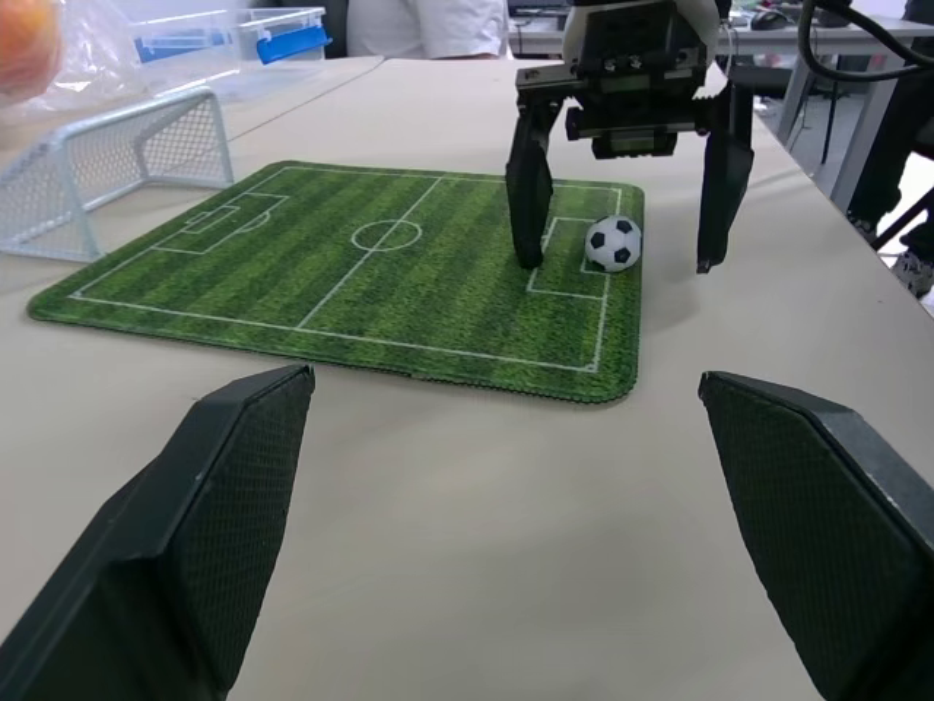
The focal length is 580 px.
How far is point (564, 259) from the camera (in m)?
0.246
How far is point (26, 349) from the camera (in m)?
0.205
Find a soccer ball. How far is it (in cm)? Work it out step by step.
Pixel: (615, 237)
Opposite edges: (585, 244), (641, 244)
Size in the image = 641 - 585 = 56 px
Physical size ~ 2.2 cm
Distance from the camera = focal length * physical size / size in the image = 580 * 2.2 / 56 = 22.8 cm
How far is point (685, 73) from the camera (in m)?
0.217
